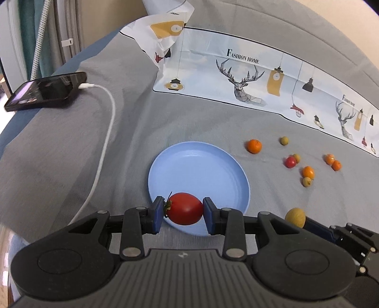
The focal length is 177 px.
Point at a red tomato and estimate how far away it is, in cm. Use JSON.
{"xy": [185, 208], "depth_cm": 13.0}
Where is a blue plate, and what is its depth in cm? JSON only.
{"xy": [198, 166], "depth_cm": 36.6}
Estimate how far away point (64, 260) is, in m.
0.045
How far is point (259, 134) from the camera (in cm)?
47.0
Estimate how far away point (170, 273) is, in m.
0.050
